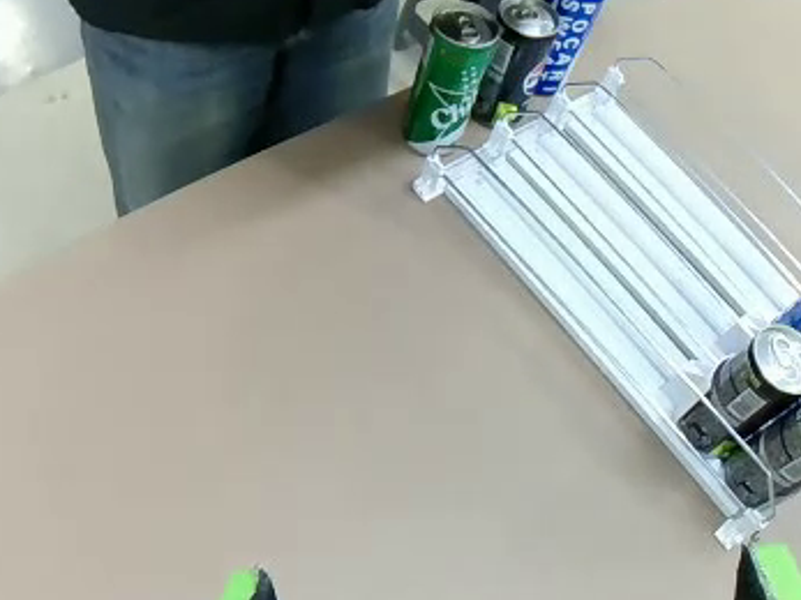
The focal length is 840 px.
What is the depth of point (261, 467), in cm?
54.1
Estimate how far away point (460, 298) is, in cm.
63.5
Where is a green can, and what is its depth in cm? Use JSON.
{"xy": [462, 28], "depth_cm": 60.1}
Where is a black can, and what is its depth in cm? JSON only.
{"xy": [525, 17], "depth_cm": 64.4}
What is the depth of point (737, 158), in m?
0.79
